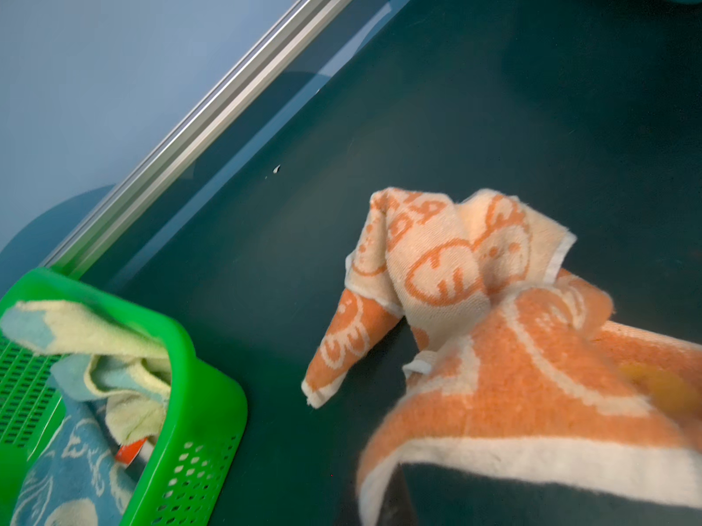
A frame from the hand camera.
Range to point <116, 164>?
15.3 in or so.
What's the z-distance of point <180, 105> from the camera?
Maybe 15.1 in.
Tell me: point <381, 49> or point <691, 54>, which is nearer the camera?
Point <691, 54> is closer.
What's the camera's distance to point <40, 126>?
Its depth is about 13.3 in.
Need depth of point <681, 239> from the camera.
The depth is 6.6 in.
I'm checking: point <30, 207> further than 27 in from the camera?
no
